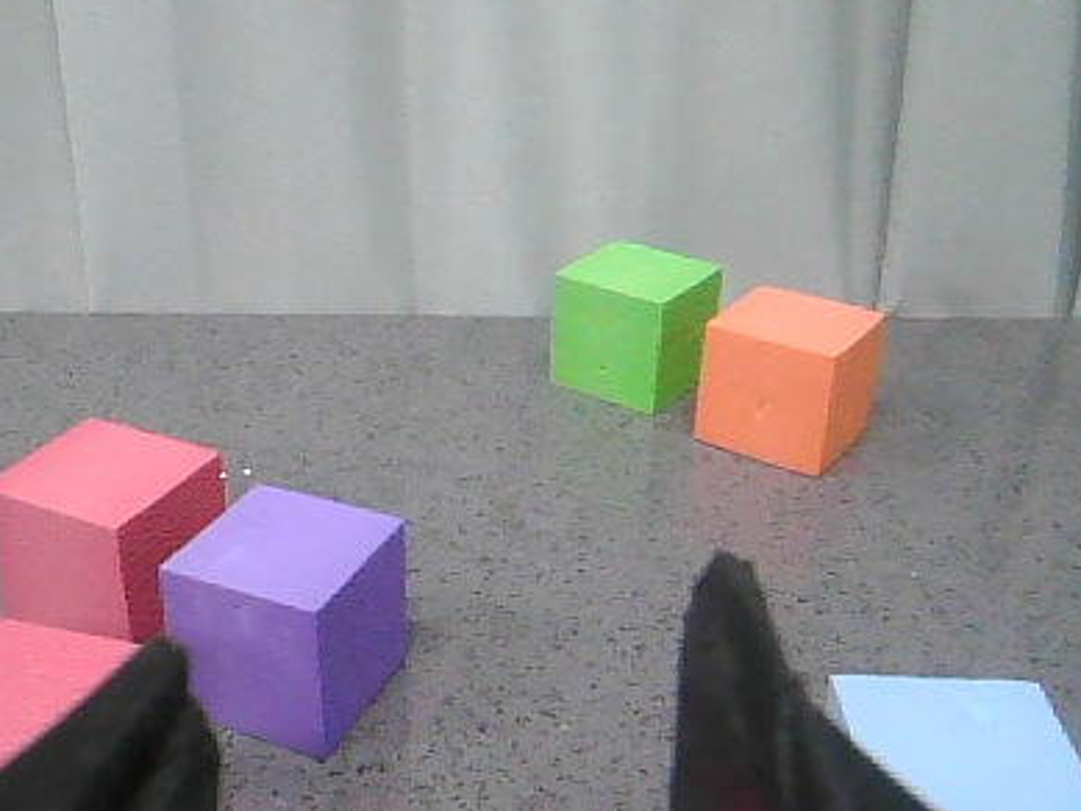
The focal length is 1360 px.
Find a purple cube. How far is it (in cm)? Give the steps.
Location: (284, 595)
Opposite edges: (251, 734), (312, 497)
Size in pixels = sqrt((312 - 251)**2 + (734 - 497)**2) = 245 px
Real size ~ 8.3 cm
Distance = focal length * real size / size in pixels = 1360 * 8.3 / 245 = 46.1 cm
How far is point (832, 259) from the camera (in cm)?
76.0
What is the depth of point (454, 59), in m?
0.72
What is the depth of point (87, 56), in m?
0.72
